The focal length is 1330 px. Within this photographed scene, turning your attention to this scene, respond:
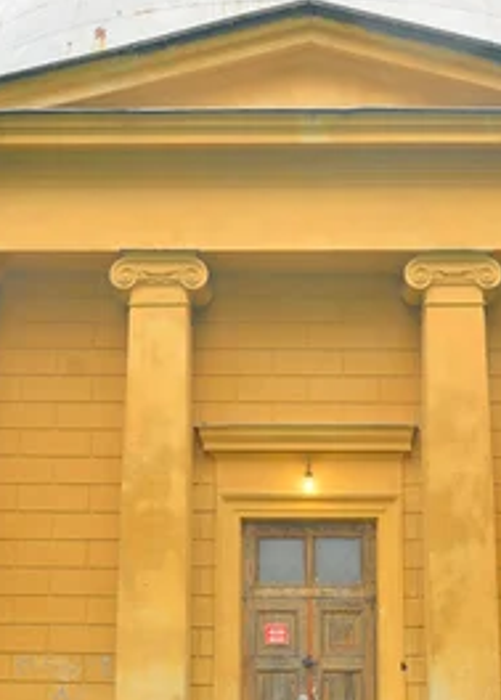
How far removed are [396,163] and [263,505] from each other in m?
3.46

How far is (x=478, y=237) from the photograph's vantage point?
1228cm

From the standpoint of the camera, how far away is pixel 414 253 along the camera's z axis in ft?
40.2

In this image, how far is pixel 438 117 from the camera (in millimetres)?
12073

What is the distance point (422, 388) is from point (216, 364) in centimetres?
200

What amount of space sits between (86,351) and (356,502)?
9.80ft

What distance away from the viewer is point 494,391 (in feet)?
41.1

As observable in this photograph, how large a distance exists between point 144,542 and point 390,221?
3714 mm

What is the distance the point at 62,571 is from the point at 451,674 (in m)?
3.69

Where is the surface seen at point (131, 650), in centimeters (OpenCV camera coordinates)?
(-103, 260, 1152)

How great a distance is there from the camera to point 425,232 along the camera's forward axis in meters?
12.3

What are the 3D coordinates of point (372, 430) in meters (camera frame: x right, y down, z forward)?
(1.15, 0.76, 12.51)

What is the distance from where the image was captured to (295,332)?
42.1 feet

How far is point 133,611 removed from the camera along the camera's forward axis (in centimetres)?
1158

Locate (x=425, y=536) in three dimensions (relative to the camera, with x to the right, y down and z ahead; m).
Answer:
(1.58, 1.68, 11.91)

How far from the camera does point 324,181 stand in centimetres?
1242

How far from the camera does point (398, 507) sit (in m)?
12.6

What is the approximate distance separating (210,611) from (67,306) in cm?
325
